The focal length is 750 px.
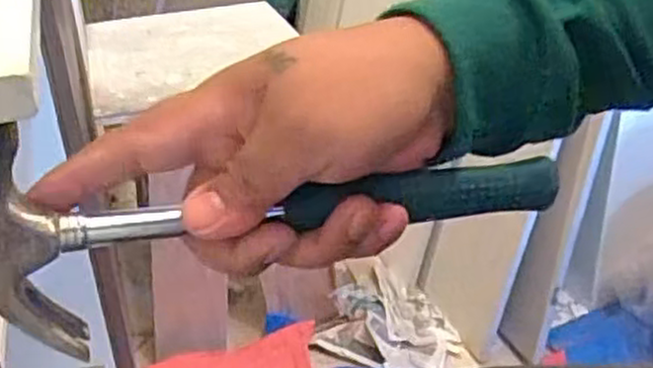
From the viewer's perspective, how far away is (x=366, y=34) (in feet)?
0.962

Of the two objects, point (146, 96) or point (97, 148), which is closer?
point (97, 148)

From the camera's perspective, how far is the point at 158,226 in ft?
0.948

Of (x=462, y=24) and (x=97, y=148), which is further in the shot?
(x=462, y=24)

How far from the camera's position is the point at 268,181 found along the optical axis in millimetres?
279

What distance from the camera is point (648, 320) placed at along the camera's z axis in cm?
138.8

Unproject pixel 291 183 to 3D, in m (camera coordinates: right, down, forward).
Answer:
(-0.013, 0.000, 0.280)

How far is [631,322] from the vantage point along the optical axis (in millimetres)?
1388

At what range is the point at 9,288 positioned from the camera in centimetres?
27.3

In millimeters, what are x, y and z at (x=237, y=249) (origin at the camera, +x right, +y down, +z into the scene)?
(-35, 26, 292)

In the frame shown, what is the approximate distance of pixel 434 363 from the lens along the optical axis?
1370mm

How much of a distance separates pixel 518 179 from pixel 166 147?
0.154 metres

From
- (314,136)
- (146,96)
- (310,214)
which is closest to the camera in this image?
(314,136)

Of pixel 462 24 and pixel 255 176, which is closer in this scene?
pixel 255 176

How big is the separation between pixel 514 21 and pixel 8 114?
200mm

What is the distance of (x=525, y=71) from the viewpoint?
12.62 inches

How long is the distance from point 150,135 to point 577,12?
0.615ft

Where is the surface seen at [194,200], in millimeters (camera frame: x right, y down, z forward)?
(-51, 6, 287)

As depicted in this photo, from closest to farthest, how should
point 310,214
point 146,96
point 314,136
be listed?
point 314,136 → point 310,214 → point 146,96

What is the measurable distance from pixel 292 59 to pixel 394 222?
0.260 ft

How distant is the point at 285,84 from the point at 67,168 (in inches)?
3.43

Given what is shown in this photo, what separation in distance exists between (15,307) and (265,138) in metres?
0.112

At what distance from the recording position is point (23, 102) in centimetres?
24.1
